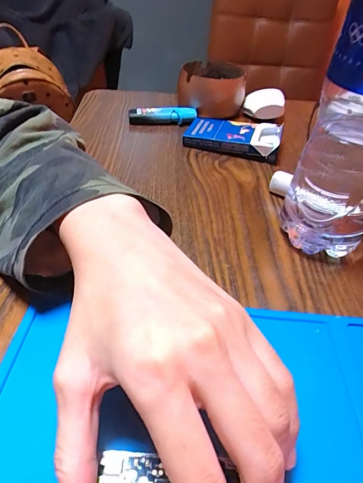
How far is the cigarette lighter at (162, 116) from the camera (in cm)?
42.7
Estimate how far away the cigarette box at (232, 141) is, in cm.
39.3
